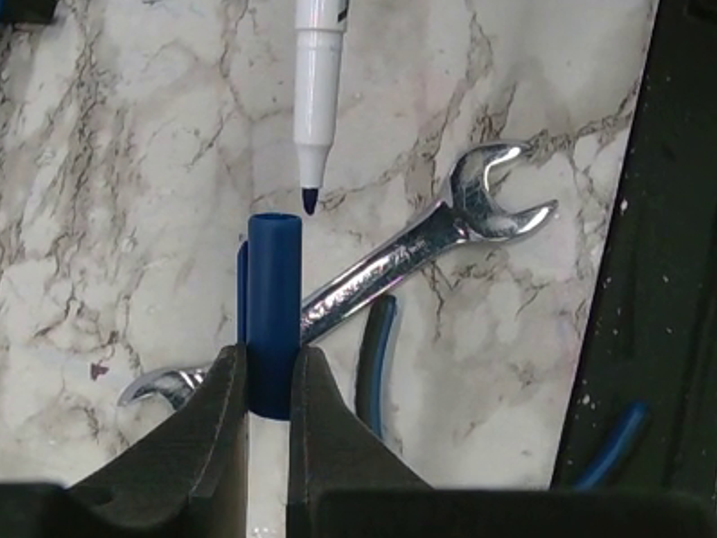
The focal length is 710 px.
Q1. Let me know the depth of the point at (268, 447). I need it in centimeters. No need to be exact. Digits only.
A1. 13

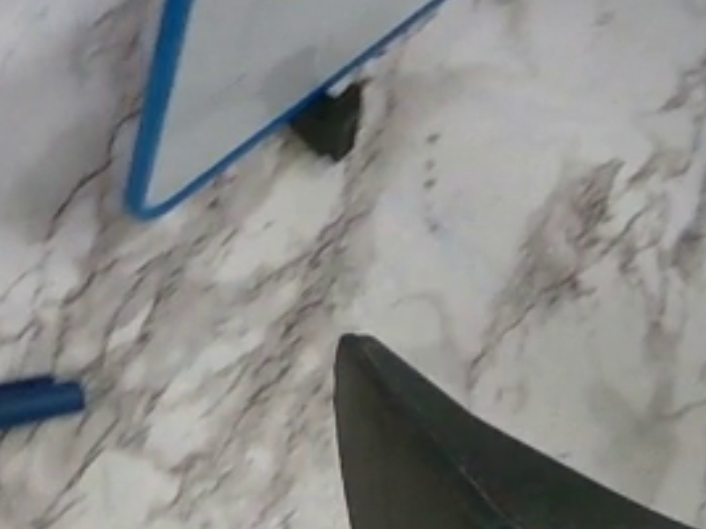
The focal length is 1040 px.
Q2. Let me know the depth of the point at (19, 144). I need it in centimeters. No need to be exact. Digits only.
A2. 33

